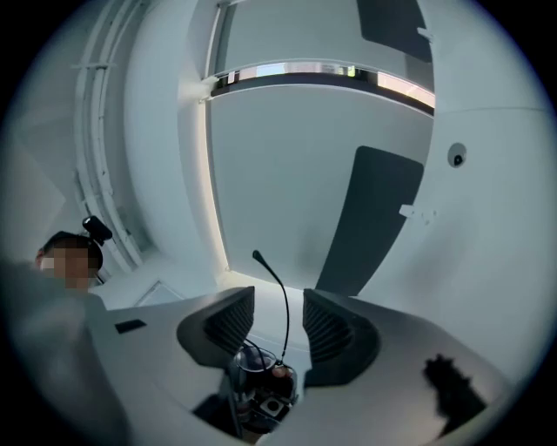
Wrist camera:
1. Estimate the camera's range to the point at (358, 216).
0.407 m
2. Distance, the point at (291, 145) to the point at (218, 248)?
0.865 m
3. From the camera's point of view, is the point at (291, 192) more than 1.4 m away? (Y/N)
N
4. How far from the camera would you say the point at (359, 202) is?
0.386 m
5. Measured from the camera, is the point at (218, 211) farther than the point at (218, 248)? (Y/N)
N
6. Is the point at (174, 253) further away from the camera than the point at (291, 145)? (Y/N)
Y
